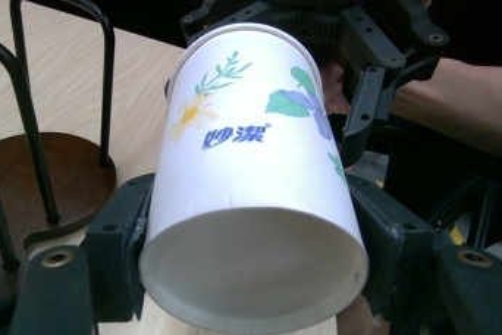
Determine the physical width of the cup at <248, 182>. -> Around 46mm.
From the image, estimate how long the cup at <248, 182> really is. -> Around 91mm.
